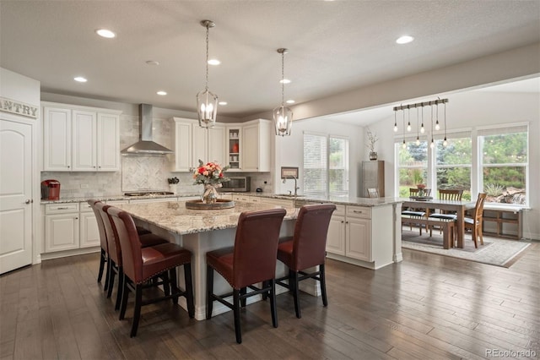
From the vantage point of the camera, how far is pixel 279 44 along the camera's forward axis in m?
3.30

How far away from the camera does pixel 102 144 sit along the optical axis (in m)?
5.48

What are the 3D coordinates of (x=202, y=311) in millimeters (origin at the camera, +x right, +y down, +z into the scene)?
(-605, 1168, 2777)

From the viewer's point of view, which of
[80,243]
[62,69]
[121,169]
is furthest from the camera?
[121,169]

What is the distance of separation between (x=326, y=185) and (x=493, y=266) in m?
4.01

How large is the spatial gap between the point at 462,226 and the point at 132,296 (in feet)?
17.4

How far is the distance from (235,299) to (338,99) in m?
3.99

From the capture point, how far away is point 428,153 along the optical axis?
7.86m

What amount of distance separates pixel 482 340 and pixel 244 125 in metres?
5.54

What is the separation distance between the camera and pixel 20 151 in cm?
431

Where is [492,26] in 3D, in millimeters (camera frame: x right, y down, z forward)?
(2055, -1415, 2883)

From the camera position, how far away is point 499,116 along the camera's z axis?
6.56 metres

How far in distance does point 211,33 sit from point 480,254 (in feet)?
16.8

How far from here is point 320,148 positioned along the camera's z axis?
7.66 m

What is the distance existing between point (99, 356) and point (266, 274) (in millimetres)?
1320

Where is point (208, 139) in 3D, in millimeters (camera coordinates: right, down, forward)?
(-1308, -857, 6668)

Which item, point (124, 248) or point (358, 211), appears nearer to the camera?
point (124, 248)

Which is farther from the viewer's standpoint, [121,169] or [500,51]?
[121,169]

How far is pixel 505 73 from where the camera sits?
350cm

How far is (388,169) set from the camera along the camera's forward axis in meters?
8.63

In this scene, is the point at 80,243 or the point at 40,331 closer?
the point at 40,331

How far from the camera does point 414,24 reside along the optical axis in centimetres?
286

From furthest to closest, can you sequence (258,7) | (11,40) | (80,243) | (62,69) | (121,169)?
1. (121,169)
2. (80,243)
3. (62,69)
4. (11,40)
5. (258,7)
